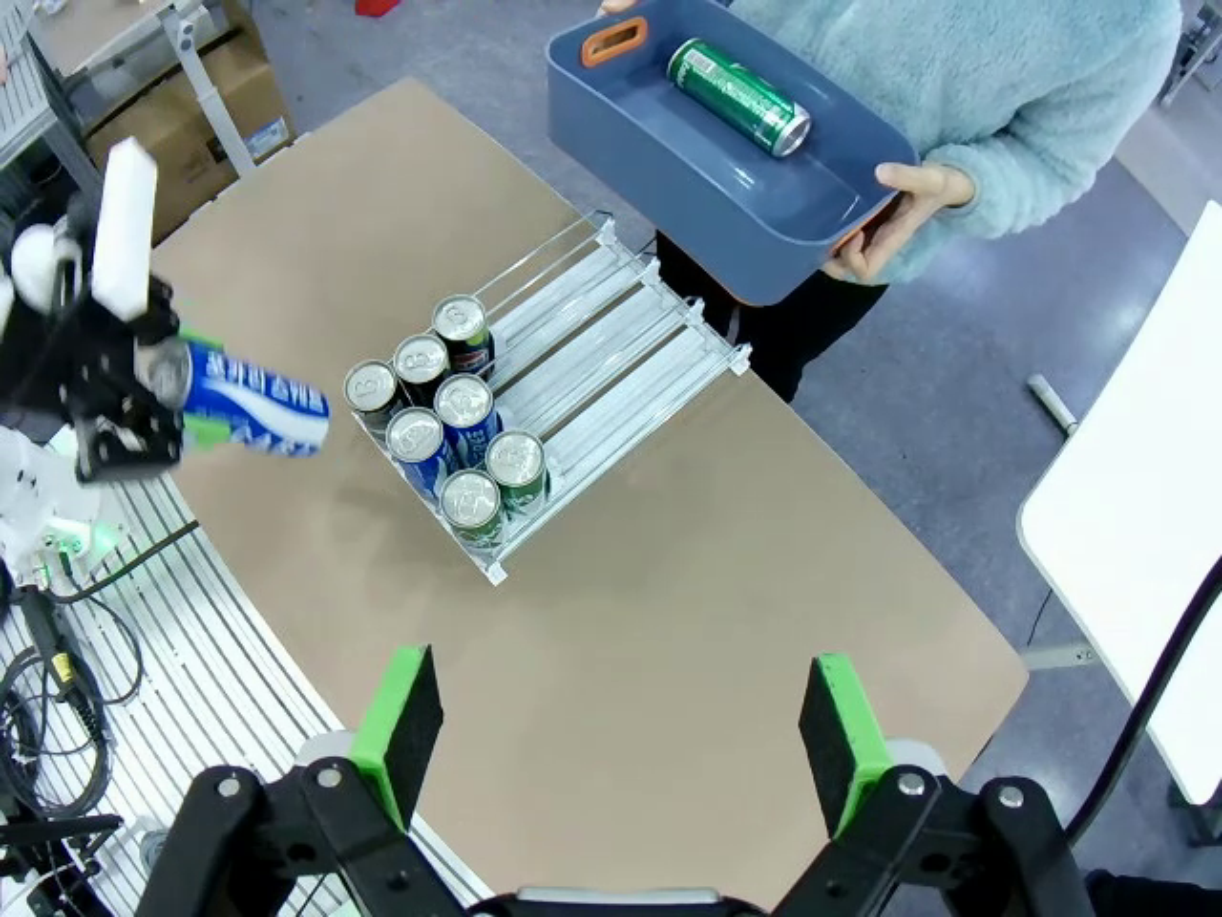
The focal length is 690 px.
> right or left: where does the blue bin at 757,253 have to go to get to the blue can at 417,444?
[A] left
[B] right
A
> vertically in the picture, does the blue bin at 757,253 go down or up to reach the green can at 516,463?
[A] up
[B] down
B
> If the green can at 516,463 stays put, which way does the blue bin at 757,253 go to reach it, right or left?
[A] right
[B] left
B
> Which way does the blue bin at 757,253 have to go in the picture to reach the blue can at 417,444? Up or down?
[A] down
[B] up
A
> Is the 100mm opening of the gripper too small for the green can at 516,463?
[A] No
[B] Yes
A
